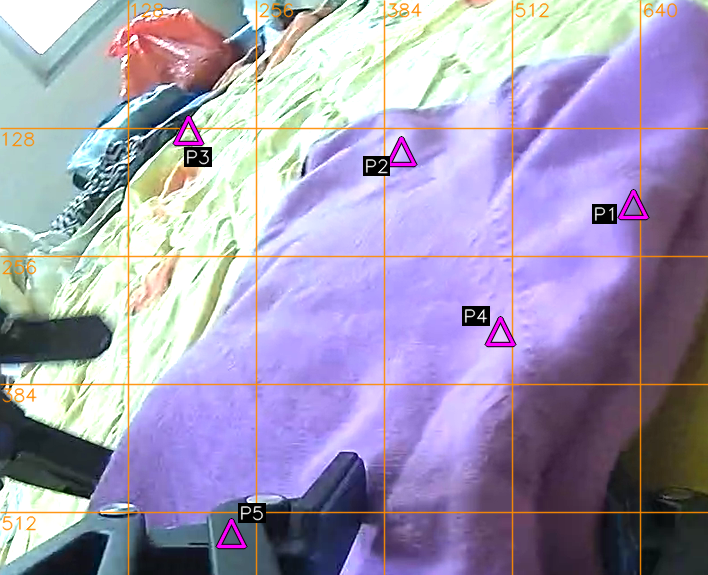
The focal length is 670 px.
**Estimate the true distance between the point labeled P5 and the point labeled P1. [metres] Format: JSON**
{"result_m": 0.104}

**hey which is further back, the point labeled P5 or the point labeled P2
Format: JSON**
{"result": "point labeled P2"}

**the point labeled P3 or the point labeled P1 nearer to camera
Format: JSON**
{"result": "point labeled P1"}

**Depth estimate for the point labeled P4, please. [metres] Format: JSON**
{"result_m": 0.141}

